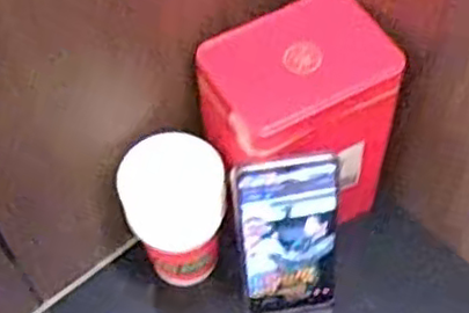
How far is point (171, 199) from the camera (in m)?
0.602
